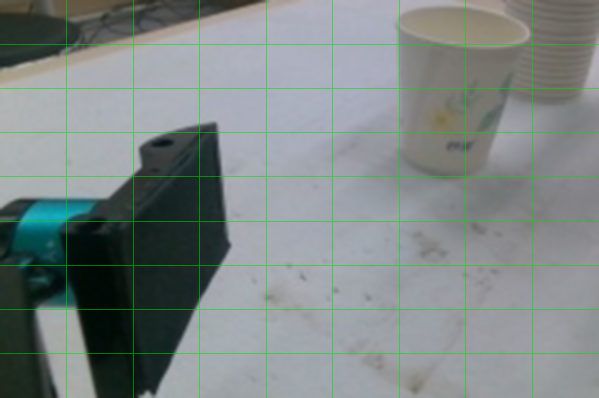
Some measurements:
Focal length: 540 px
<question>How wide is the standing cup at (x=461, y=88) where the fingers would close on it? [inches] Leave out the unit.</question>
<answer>2</answer>
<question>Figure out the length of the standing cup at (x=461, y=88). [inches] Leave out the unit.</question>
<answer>4</answer>
